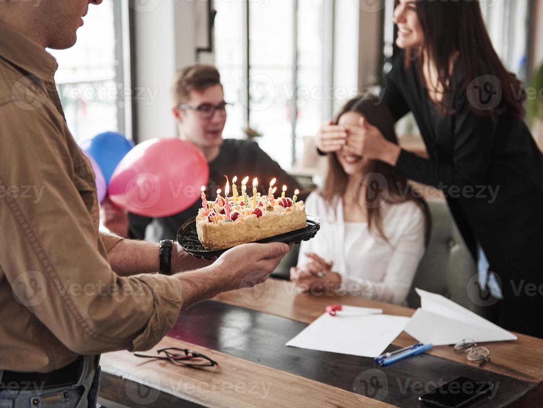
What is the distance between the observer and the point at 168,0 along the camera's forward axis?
3.02 m

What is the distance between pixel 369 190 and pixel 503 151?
477 mm

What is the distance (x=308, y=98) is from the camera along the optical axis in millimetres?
5252

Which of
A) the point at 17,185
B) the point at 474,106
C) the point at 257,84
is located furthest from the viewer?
the point at 257,84

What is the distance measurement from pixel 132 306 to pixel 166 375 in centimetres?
51

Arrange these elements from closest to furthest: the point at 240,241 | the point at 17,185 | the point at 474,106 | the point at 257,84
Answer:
the point at 17,185
the point at 240,241
the point at 474,106
the point at 257,84

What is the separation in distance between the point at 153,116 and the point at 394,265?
5.36ft

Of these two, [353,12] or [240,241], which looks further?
[353,12]

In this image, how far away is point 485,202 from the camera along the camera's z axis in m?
2.10

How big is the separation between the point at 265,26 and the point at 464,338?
341 cm

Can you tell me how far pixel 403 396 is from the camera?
1218 mm

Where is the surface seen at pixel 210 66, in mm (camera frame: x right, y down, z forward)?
(-249, -559, 2587)

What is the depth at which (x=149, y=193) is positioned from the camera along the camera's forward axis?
206cm

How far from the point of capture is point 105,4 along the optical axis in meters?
3.01

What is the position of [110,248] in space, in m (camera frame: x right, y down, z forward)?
(-0.32, 0.09, 1.28)

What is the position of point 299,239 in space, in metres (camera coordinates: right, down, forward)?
(0.06, 0.07, 1.26)

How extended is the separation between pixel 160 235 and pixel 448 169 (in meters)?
1.19

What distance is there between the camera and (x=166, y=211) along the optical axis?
2.15m

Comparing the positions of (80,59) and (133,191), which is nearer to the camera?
(133,191)

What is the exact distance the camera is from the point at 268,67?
463cm

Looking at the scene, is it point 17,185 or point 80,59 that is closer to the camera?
point 17,185

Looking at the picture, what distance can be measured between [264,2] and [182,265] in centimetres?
334

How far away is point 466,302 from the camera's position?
2180 mm
